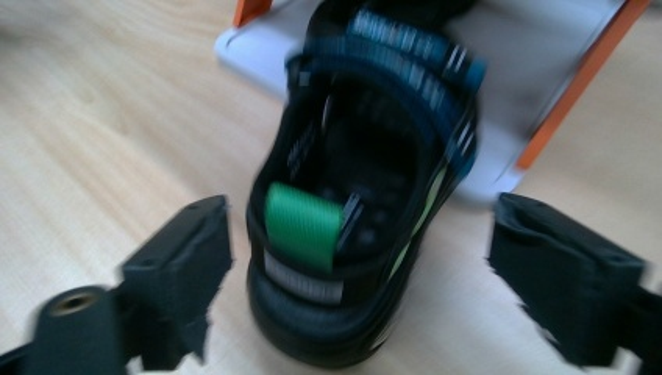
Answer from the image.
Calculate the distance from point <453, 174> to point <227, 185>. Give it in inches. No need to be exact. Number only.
5
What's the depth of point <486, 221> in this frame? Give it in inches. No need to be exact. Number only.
7
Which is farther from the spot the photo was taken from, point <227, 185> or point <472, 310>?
point <227, 185>
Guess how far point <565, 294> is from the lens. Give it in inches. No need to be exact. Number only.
3
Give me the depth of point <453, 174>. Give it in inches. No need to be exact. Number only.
6
